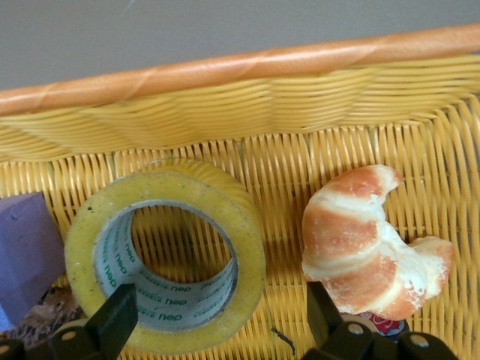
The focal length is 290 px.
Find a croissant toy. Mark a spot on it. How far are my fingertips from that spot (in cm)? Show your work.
Where the fingertips would meet: pixel (222, 286), depth ~ 16.4 cm
Croissant toy: pixel (360, 240), depth ~ 15.8 cm
Forward = object depth - fingertip depth = 15.8 - 16.4 = -0.6 cm
Right of the fingertips ~ 7.6 cm
Down from the fingertips ~ -2.7 cm
Distance = sqrt(forward**2 + right**2 + down**2) = sqrt((-0.6)**2 + 7.6**2 + (-2.7)**2) = 8.1 cm
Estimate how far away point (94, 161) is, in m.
0.195
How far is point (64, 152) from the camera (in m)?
0.183
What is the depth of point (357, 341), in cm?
9.7
